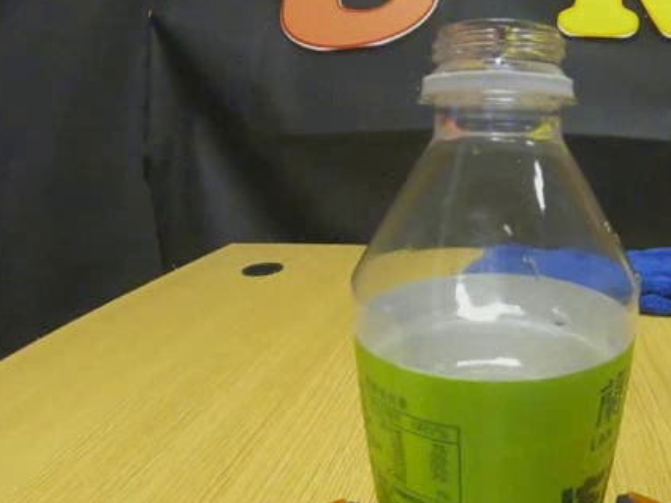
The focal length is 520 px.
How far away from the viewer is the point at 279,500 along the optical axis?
0.712 ft

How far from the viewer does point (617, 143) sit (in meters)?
0.57

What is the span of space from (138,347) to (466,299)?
0.40 metres

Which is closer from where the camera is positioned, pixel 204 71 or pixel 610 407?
pixel 610 407

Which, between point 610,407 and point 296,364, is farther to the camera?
point 296,364

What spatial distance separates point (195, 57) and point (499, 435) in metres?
0.87

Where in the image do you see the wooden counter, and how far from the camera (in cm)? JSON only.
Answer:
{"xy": [135, 423], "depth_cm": 30.0}

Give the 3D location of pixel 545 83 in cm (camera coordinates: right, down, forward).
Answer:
(4.1, -4.1, 9.4)

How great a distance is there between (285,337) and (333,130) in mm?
418

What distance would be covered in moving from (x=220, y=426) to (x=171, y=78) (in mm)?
741

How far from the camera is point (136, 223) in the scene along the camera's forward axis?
859 millimetres

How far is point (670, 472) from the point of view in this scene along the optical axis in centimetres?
18.5

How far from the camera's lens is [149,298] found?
567 millimetres

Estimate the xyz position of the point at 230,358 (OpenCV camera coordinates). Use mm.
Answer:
(-86, 91, 386)

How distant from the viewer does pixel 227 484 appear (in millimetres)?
234

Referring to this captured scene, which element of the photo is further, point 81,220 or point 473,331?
point 81,220

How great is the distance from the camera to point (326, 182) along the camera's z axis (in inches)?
29.54

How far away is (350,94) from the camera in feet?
2.32
